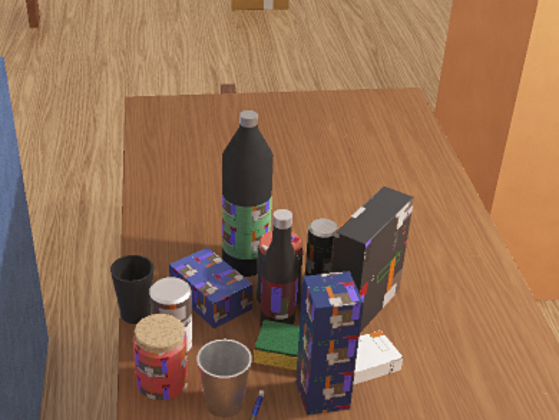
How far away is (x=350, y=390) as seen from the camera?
1339 millimetres

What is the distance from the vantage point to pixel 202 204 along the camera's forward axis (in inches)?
71.25

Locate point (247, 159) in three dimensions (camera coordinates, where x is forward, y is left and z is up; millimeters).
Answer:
(1488, 54, 84)

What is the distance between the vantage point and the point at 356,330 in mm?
1268

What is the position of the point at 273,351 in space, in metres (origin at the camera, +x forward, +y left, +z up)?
(1.414, 0.010, -0.228)

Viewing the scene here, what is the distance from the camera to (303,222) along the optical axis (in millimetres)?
1769

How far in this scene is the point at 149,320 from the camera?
1341 mm

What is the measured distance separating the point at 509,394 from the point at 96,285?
67.14 inches

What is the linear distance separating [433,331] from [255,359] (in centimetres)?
31.6

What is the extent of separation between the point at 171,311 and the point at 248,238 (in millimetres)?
250

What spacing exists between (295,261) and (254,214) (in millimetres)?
158

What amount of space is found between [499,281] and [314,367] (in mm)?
503

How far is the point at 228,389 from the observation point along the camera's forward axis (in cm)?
129.1

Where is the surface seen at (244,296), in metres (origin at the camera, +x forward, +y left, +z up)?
(1.514, 0.060, -0.148)

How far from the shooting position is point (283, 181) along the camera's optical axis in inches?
74.50

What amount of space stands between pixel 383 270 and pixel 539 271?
1.434 meters

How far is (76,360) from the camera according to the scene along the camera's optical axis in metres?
2.539

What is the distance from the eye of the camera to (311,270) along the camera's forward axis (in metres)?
1.560
